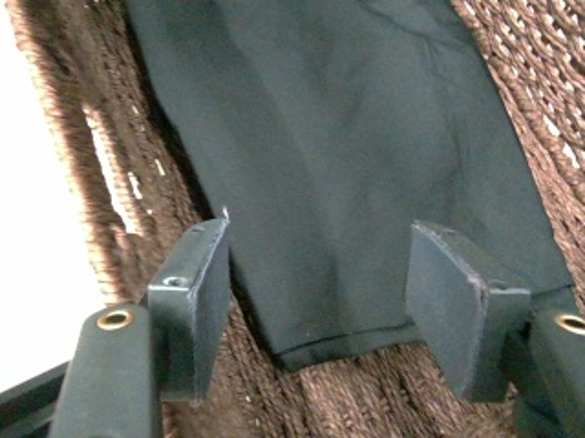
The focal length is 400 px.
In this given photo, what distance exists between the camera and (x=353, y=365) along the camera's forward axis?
0.732ft

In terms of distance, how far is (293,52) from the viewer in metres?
0.230

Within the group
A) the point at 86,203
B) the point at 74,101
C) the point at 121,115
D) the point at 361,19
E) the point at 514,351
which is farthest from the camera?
the point at 121,115

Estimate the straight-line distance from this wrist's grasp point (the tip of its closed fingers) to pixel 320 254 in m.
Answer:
0.091

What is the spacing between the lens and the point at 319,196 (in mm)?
210

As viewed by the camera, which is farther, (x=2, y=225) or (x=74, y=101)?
(x=2, y=225)

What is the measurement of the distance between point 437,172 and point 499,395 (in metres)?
0.132

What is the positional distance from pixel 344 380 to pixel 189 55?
0.216 m

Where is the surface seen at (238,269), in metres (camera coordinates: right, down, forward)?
(-0.031, 0.029, 0.226)

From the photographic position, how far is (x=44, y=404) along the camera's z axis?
6.2cm

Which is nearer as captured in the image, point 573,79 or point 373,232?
point 373,232

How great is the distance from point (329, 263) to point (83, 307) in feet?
0.523

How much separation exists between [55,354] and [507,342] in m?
0.251

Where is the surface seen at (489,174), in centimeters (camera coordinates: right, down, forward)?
(10.5, -2.4, 21.5)

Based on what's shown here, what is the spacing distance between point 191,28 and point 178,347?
235mm

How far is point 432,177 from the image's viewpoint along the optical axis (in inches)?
7.45

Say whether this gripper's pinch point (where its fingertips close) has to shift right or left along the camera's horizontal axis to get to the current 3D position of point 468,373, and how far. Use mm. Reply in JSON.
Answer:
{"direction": "right", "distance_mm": 28}

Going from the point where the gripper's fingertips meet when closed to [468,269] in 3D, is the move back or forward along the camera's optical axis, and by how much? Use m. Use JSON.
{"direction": "back", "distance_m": 0.036}

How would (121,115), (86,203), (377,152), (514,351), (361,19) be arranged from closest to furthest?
(514,351) < (86,203) < (377,152) < (361,19) < (121,115)

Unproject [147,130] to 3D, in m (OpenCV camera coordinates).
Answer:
(-0.100, -0.061, 0.270)

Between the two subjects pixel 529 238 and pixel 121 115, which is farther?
pixel 121 115

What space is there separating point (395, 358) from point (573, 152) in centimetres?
17.4

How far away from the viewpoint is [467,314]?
2.95 inches

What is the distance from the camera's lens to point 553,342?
6.2cm

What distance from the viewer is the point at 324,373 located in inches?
8.73

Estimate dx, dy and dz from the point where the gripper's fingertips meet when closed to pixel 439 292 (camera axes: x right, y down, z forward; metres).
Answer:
(0.026, 0.009, -0.027)

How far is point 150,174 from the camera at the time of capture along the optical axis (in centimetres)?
24.5
